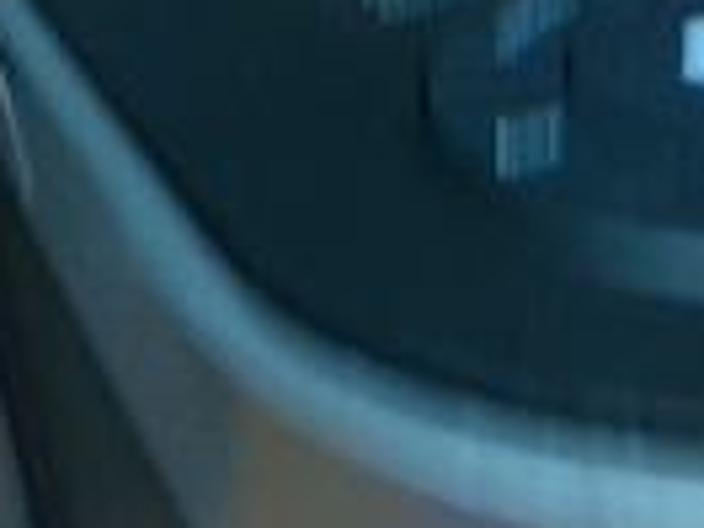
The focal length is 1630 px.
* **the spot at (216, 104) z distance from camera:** 15.8 cm
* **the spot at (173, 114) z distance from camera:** 15.8 cm
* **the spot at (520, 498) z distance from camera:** 10.8 cm
